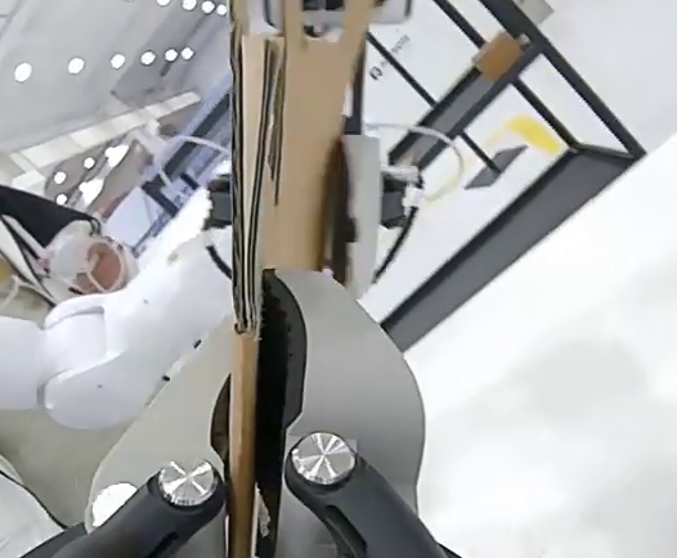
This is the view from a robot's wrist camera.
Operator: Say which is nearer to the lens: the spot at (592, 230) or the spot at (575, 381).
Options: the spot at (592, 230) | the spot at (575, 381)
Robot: the spot at (575, 381)
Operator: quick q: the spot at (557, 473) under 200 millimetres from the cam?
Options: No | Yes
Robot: No
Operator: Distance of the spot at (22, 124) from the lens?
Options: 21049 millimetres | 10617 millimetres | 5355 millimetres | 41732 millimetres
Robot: 5355 millimetres
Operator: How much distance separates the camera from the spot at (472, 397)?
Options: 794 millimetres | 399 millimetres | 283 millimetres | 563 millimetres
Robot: 563 millimetres
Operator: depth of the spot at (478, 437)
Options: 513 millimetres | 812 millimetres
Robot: 513 millimetres
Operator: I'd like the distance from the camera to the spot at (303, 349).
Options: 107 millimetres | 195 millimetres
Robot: 107 millimetres
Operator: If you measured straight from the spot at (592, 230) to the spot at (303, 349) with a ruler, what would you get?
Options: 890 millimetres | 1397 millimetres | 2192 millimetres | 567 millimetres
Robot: 567 millimetres
